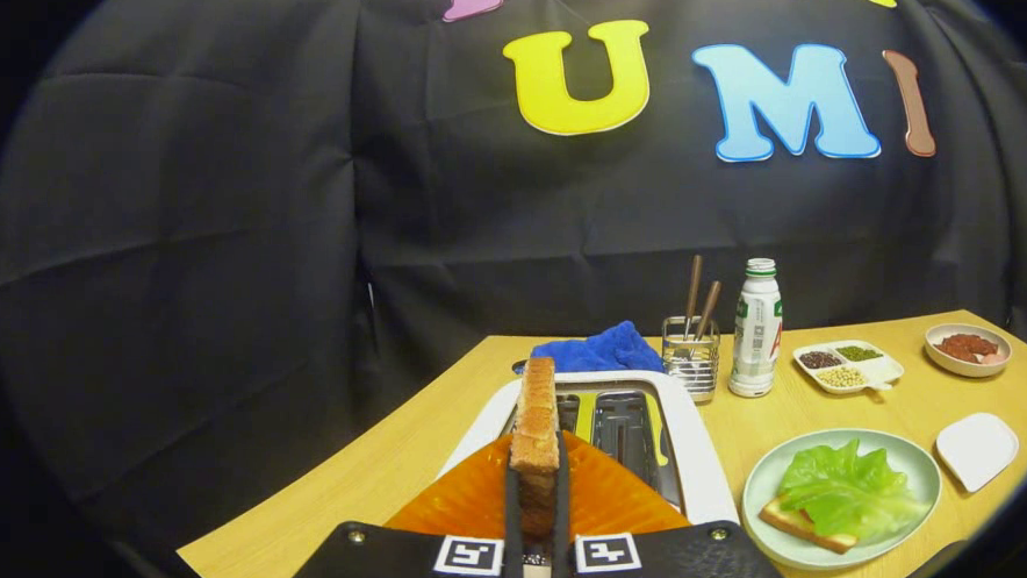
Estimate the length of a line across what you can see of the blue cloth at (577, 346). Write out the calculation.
Physical size ~ 16.1 cm
Endpoints: (533, 347), (649, 346)
Size in the image = sqrt((649 - 533)**2 + (347 - 346)**2) = 116 px
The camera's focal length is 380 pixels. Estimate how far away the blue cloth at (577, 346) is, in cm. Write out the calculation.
Distance = focal length * physical size / size in the image = 380 * 16.1 / 116 = 52.7 cm
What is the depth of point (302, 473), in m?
0.64
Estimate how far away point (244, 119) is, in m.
0.52
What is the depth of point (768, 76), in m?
0.54
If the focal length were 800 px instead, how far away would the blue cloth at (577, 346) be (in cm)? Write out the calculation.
Distance = focal length * physical size / size in the image = 800 * 16.1 / 116 = 111.0 cm
